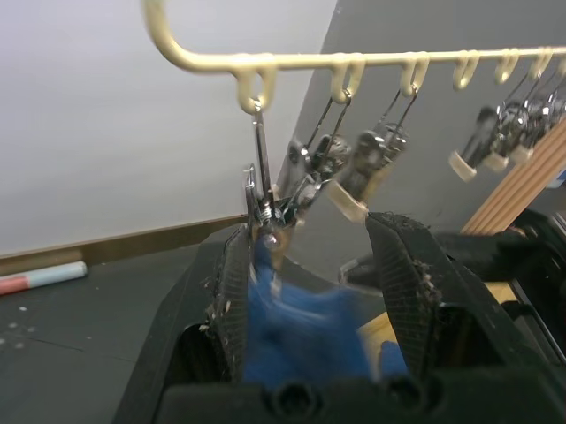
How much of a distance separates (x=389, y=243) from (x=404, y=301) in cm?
1.6

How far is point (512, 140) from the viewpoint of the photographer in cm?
19.7

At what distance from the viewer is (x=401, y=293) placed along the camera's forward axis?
0.079m

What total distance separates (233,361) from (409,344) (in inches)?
1.49

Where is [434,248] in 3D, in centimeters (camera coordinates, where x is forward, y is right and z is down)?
(7.8, 3.4, 0.9)

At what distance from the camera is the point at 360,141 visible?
4.84 inches

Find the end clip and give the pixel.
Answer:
(260, 199)

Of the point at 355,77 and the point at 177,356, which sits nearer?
the point at 177,356

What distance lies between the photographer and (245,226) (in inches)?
4.20

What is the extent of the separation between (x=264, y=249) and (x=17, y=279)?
3.237ft

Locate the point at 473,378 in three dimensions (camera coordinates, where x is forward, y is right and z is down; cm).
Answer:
(5.2, 2.9, 2.6)

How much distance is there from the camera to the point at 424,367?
7.0cm

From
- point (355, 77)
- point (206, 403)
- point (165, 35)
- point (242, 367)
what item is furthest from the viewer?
point (355, 77)

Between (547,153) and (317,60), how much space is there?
0.453 meters

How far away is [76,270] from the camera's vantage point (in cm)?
92.7

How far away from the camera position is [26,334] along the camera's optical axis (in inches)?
31.56

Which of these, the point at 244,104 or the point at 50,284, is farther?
the point at 50,284

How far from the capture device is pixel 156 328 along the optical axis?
6.5cm
